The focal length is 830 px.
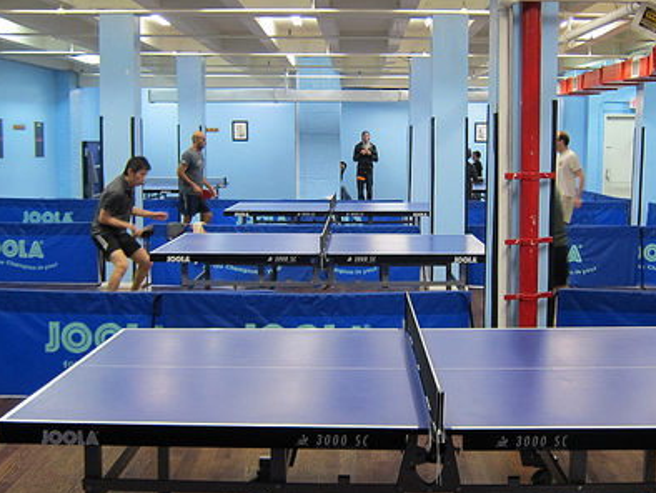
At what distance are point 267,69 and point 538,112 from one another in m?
14.7

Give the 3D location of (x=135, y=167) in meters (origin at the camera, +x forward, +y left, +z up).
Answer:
(7.73, 1.78, 0.73)

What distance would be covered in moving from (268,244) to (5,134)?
45.2ft

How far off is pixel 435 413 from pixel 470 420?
0.20 m

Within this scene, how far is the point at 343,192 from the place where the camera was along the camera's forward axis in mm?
21142

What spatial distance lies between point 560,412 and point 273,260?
426cm

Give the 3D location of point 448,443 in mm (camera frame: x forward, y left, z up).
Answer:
(2839, -417, -680)

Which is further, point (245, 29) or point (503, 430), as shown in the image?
point (245, 29)

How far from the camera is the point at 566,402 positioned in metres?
3.14

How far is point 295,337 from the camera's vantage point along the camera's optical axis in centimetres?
426

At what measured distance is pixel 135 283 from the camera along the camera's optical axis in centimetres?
847

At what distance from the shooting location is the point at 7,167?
63.3ft

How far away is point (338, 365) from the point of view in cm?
369

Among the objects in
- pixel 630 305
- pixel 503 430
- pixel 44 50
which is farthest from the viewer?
pixel 44 50

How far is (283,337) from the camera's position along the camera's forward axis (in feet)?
14.0

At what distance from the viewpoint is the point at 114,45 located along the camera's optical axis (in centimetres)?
1181

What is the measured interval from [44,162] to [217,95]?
479 centimetres

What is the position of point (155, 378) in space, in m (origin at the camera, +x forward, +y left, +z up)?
(3.54, 0.73, -0.56)

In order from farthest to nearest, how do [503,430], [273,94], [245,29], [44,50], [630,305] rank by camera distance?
[273,94] → [44,50] → [245,29] → [630,305] → [503,430]

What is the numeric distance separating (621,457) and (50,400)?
11.8ft

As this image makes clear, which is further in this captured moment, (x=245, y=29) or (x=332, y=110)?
(x=332, y=110)

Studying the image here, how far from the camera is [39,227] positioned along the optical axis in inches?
406

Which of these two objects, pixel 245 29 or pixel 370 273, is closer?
pixel 370 273
